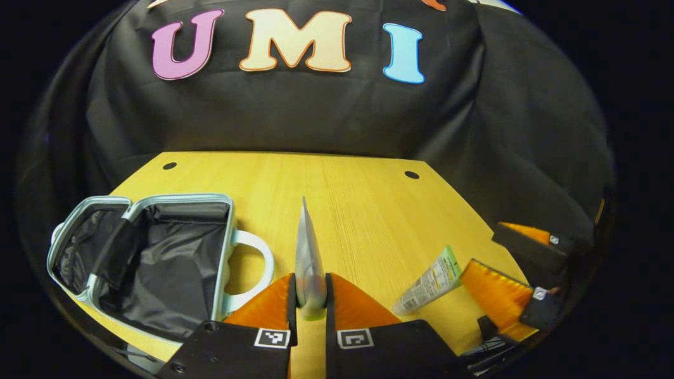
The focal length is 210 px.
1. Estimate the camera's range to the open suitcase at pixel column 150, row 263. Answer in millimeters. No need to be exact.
213 mm
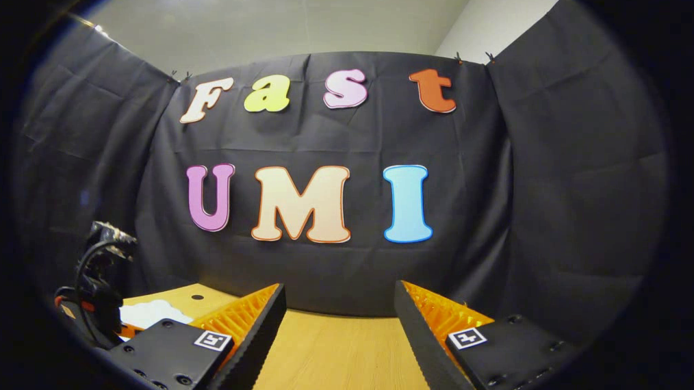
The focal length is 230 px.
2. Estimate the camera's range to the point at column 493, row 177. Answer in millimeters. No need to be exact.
745 mm
